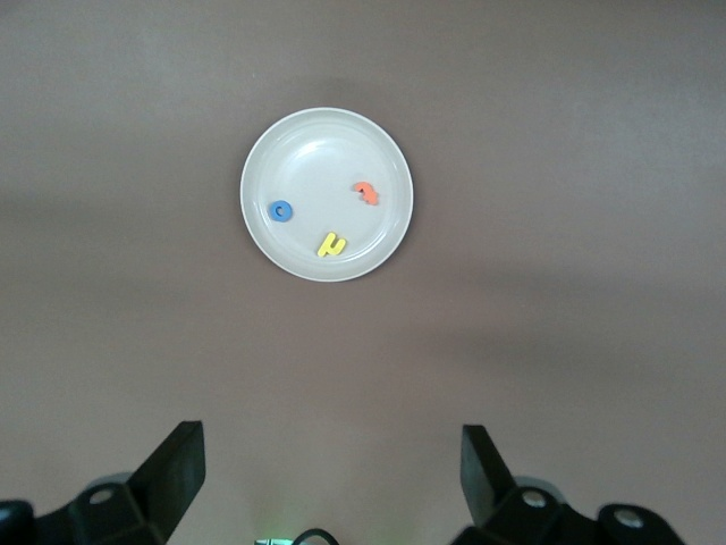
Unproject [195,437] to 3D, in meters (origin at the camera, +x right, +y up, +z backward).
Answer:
(-0.055, -0.053, -0.141)

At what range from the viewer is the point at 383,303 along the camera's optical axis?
564 millimetres

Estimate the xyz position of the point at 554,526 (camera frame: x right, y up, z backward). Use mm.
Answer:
(41, -55, -95)

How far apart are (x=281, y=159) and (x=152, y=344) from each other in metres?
0.303

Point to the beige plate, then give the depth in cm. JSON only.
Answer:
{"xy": [318, 153], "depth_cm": 51.2}

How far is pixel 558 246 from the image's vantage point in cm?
54.2

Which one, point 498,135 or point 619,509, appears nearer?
point 619,509

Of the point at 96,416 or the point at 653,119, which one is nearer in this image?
the point at 653,119

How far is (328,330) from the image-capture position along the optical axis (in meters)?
0.574

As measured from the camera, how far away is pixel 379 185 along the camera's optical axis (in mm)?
519

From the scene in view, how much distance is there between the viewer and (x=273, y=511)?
25.54 inches

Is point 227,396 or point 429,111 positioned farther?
point 227,396

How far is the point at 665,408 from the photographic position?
597 millimetres

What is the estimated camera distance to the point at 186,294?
56.4cm

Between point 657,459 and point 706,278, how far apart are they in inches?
10.48

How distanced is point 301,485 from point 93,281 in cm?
40.0

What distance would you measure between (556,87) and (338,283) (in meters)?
0.342

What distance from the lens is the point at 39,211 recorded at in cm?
53.8
